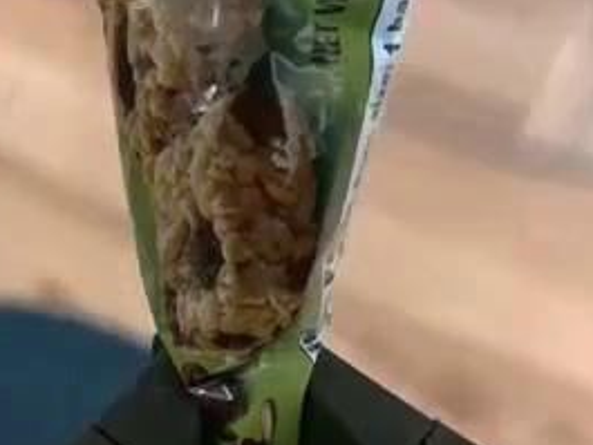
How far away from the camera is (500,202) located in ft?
0.973

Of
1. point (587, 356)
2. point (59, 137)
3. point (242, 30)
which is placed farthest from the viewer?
point (59, 137)

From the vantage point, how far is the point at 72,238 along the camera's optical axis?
31.9 centimetres

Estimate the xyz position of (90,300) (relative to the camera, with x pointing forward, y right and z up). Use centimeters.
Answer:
(31.6, -9.2, -3.5)

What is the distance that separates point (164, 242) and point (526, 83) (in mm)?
233

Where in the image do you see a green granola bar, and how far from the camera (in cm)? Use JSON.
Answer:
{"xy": [236, 139], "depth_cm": 9.4}

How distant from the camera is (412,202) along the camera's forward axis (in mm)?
301

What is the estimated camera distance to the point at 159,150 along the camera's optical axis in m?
0.095

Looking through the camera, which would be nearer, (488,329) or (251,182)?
(251,182)

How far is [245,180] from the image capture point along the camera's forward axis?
95 millimetres

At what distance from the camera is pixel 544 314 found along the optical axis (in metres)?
0.293

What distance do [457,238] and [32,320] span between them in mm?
186

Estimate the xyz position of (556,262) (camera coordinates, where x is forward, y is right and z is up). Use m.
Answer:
(0.293, 0.096, -0.016)

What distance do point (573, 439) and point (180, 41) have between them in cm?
25.2

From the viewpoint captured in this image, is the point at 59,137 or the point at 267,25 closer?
the point at 267,25

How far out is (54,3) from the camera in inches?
12.82

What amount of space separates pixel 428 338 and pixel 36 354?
0.169 m

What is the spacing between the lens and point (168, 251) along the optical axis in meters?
0.097
